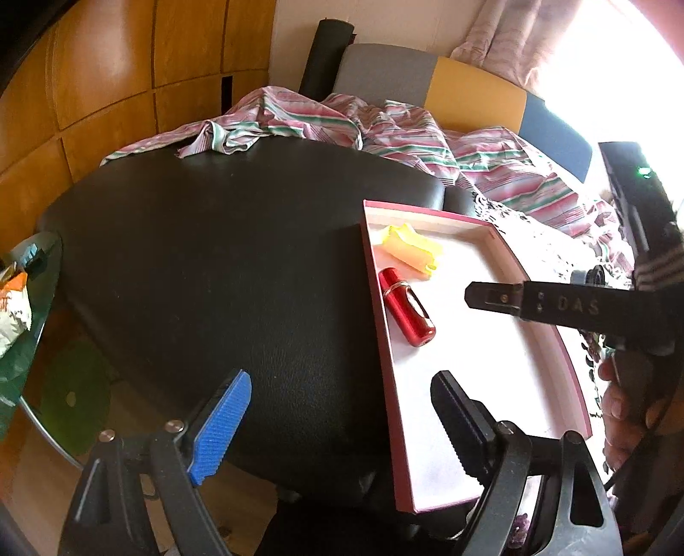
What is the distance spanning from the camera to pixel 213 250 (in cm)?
25.5

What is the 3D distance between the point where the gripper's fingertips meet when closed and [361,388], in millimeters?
64

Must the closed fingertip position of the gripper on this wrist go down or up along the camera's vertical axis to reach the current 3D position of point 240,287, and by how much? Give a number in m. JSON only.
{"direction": "up", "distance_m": 0.046}

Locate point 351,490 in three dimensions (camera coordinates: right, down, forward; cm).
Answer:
(0.7, 12.2, 13.6)

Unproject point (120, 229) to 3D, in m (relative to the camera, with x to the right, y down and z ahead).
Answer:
(-0.310, -0.099, 0.265)

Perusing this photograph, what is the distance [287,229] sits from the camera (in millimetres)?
291

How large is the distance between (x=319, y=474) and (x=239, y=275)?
0.18m

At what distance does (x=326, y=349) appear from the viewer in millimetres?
201

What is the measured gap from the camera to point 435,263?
269mm

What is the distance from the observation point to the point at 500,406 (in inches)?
6.86

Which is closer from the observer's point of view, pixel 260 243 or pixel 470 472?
pixel 470 472

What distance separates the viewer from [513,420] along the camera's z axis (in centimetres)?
16.6

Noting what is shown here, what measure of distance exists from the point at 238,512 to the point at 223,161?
0.68 metres

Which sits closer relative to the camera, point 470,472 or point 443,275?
point 470,472

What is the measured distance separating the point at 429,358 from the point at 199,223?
0.970 feet

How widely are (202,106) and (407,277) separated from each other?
1.14 m

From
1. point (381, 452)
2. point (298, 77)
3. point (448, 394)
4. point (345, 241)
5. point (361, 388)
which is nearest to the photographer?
point (448, 394)

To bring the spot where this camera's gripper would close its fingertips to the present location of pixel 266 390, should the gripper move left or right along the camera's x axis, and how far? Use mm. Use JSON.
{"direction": "left", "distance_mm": 52}

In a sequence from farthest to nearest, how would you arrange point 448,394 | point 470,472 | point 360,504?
point 360,504
point 448,394
point 470,472

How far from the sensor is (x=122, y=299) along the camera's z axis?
0.652 ft

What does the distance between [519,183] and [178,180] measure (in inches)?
31.84

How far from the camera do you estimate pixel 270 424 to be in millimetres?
158

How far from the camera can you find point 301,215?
1.026 ft

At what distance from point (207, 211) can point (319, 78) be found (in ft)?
3.27

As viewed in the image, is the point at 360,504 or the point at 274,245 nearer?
the point at 360,504

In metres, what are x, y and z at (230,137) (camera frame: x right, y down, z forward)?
(-0.229, -0.337, 0.439)

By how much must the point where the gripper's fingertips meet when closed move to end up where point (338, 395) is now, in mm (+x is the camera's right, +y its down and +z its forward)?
(-1, 34, 48)
